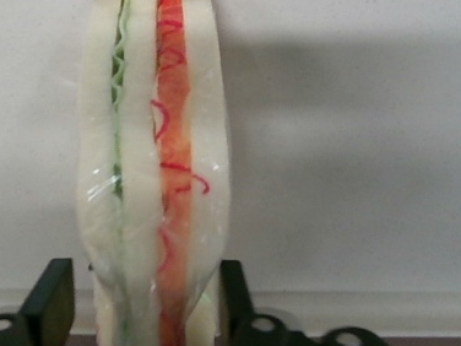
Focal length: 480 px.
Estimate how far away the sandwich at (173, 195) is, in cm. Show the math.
Physical size ≈ 4.5 cm
Edge pixels: (76, 195), (229, 195)
Size in the image = 229 - 76 = 153 px
Distance = focal length × physical size / size in the image = 480 × 4.5 / 153 = 14.1 cm
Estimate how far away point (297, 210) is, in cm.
22.5
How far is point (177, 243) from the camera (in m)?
0.135
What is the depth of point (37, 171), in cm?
22.3
